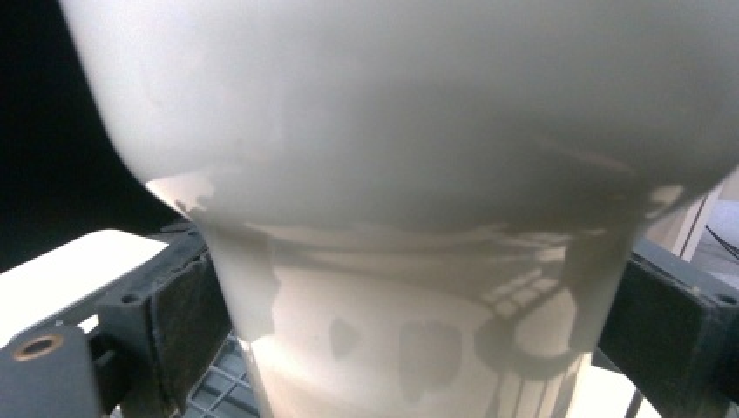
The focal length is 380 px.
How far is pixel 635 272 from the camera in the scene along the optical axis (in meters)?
0.07

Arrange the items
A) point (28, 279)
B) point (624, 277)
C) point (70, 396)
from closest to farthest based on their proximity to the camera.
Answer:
1. point (70, 396)
2. point (624, 277)
3. point (28, 279)

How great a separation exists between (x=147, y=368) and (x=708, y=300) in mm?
95

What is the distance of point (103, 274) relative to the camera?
358 millimetres

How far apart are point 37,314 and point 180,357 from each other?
0.35 m

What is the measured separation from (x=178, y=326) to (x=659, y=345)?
88 mm

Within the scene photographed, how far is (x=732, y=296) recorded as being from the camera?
63 millimetres

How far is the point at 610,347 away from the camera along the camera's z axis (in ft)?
0.26

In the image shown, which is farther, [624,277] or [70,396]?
[624,277]

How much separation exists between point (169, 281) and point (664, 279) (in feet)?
0.29

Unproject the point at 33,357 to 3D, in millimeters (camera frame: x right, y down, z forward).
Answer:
(-50, 22, 56)

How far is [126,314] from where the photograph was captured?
0.200ft

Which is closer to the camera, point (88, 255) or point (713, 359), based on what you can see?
point (713, 359)

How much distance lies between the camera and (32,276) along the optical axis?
36.0 centimetres

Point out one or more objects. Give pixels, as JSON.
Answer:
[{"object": "cup", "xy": [419, 175]}]

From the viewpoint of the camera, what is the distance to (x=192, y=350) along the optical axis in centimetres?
7.3

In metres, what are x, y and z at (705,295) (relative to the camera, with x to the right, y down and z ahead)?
(0.057, 0.015, 0.064)

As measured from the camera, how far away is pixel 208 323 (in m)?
0.08
